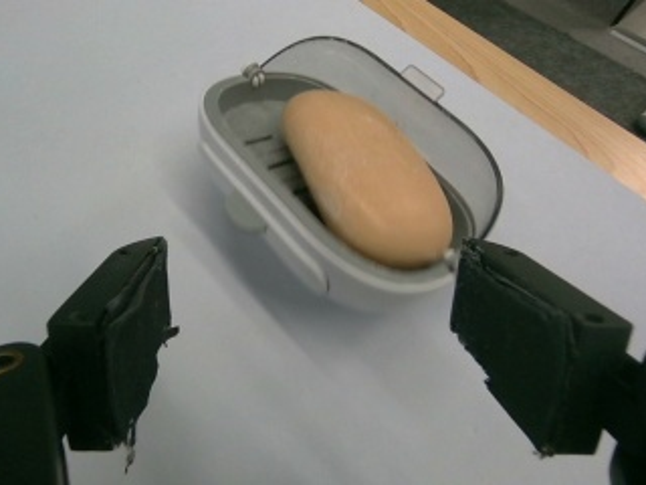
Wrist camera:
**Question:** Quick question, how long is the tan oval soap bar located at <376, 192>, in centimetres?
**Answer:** 8.2 centimetres.

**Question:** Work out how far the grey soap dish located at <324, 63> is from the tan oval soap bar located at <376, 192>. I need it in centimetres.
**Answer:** 7.1 centimetres.

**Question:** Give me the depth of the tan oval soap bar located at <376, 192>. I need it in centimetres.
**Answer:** 16.1 centimetres.

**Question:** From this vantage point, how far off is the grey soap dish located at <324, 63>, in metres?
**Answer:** 0.194 metres.

